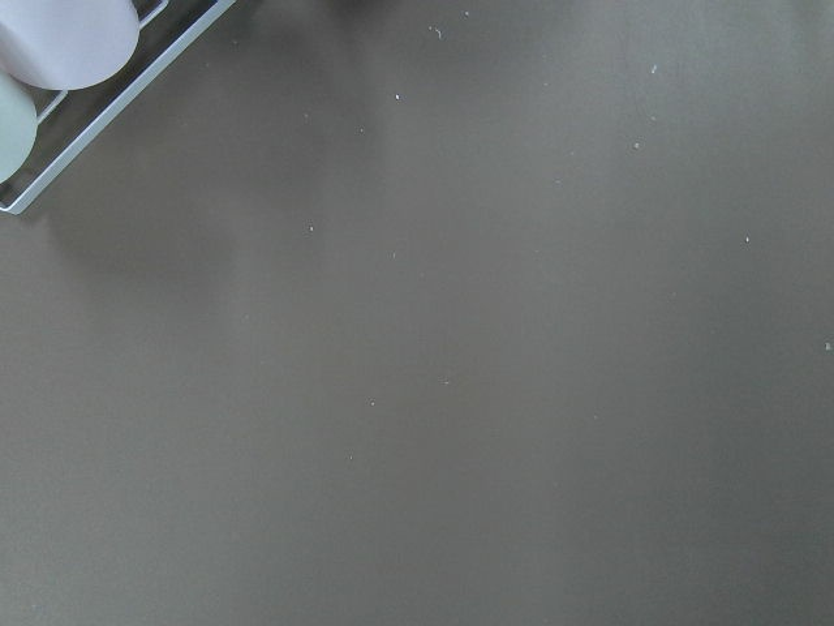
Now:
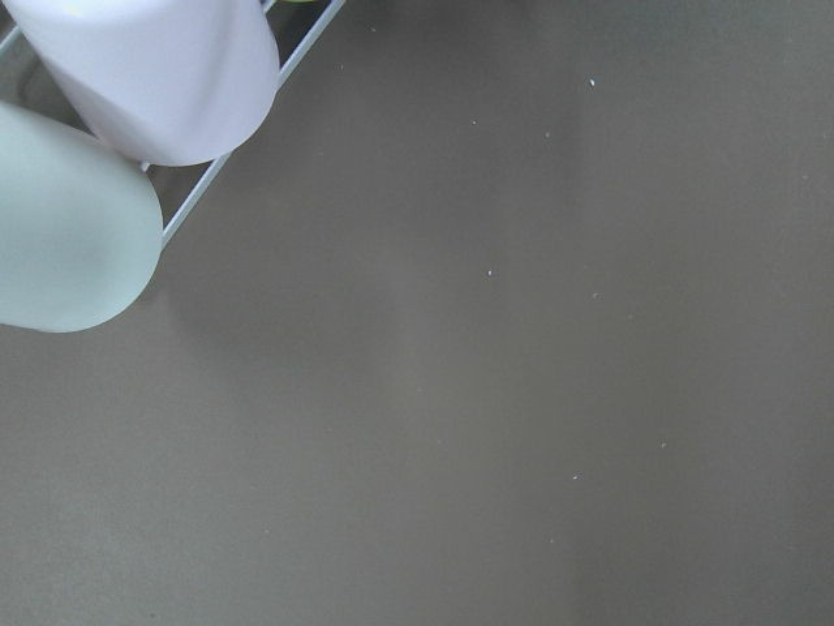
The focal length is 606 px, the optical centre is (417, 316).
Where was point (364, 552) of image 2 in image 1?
[187, 453]
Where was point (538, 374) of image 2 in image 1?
[346, 314]
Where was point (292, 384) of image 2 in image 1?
[142, 301]
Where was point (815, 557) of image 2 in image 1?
[577, 496]
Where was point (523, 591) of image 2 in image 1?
[324, 503]
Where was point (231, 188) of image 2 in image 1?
[111, 142]
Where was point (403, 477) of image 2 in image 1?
[227, 390]
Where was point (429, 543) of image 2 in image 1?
[245, 451]
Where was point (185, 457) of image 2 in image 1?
[43, 354]
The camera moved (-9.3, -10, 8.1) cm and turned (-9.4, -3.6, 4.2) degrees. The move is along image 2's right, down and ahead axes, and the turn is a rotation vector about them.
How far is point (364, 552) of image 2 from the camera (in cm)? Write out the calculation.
Match in image 1: (187, 453)
Lens distortion: small
Corrected for the turn = (187, 453) rotated by (9.4, 3.6, -4.2) degrees = (241, 364)
Parallax in y = 364 - 552 = -188 px
Pixels from centre = 364 - 316 = 48 px
Depth = (focal length × move down - pixels from centre × move ahead) / parallax = (606 × (-10) - 48 × 8.1) / (-188) = (-6060 - 388.8) / (-188) = -6448.8 / (-188) = 34.3 cm
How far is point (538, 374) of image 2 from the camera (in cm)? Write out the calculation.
Match in image 1: (346, 314)
Lens distortion: small
Corrected for the turn = (346, 314) rotated by (9.4, 3.6, -4.2) degrees = (380, 218)
Parallax in x = 380 - 538 = -158 px
Pixels from centre = 380 - 417 = -37 px
Depth = (focal length × move right - pixels from centre × move ahead) / parallax = (606 × (-9.3) - (-37) × 8.1) / (-158) = (-5635.8 - (-299.7)) / (-158) = -5336.1 / (-158) = 33.8 cm
